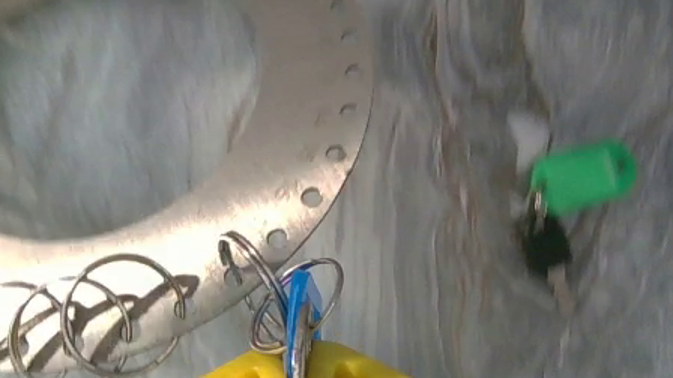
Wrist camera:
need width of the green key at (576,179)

23 mm

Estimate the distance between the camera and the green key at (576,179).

223 mm

